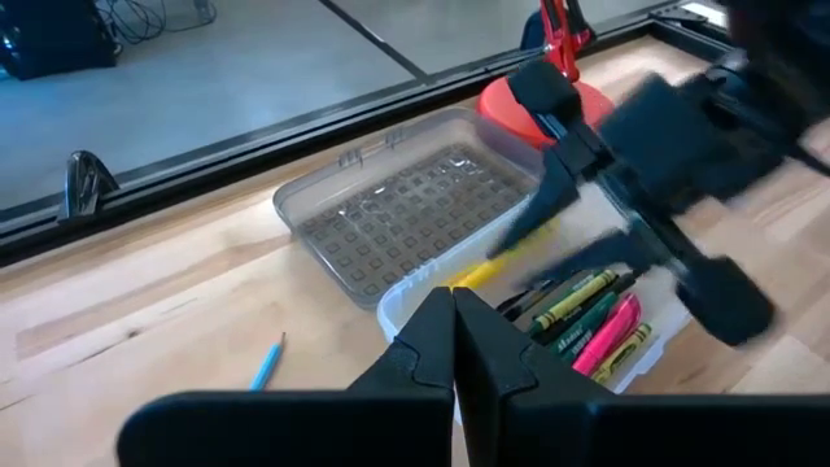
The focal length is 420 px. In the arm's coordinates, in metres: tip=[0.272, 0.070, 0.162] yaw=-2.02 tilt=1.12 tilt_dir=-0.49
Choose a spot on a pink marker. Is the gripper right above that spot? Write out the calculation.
Pink marker: pixel (607, 330)
Spot straight below the gripper: below the picture
Gap right in the picture ≈ 0.128 m
Gap up in the picture ≈ 0.087 m
Picture right, in the arm's axes = (cos(yaw), sin(yaw)) = (cos(-2.02), sin(-2.02)) = (-0.434, -0.901)
Picture up, in the arm's axes = (-sin(yaw), cos(yaw)) = (0.901, -0.434)
Move = gap right · picture right + gap up · picture up = 0.128 · (-0.434, -0.901) + 0.087 · (0.901, -0.434) = (0.023, -0.153) m
Target = tip + move = (0.272, 0.070) + (0.023, -0.153) = (0.295, -0.083) m
Length of the move = √(0.023² + (-0.153)²) = 0.155 m
Lined up (within 0.02 m)? 0.155 ≥ 0.02, so no
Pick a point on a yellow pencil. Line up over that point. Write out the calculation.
Yellow pencil: pixel (474, 271)
Spot straight below the gripper: below the picture
Gap right in the picture ≈ 0.042 m
Gap up in the picture ≈ 0.134 m
Picture right, in the arm's axes = (cos(yaw), sin(yaw)) = (cos(-2.02), sin(-2.02)) = (-0.434, -0.901)
Picture up, in the arm's axes = (-sin(yaw), cos(yaw)) = (0.901, -0.434)
Move = gap right · picture right + gap up · picture up = 0.042 · (-0.434, -0.901) + 0.134 · (0.901, -0.434) = (0.103, -0.096) m
Target = tip + move = (0.272, 0.070) + (0.103, -0.096) = (0.375, -0.026) m
Length of the move = √(0.103² + (-0.096)²) = 0.141 m
Lined up to begin with (within 0.02 m)? 0.141 ≥ 0.02, so no
